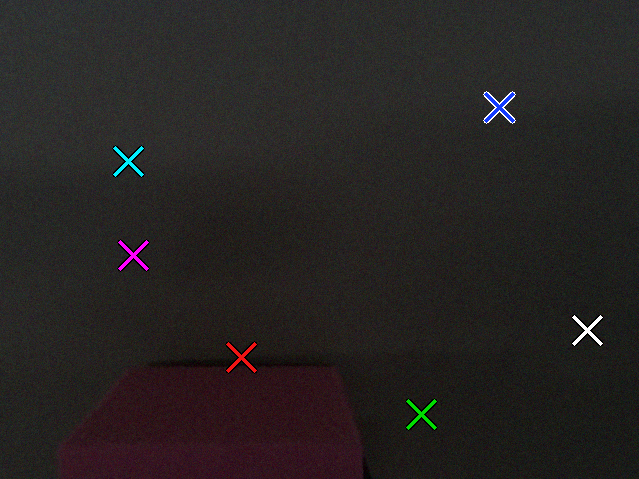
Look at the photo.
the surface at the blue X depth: 6 in
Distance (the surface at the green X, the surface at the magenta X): 4 in
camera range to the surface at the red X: 7 in
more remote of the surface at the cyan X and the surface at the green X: The surface at the green X
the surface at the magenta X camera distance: 6 in
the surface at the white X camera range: 7 in
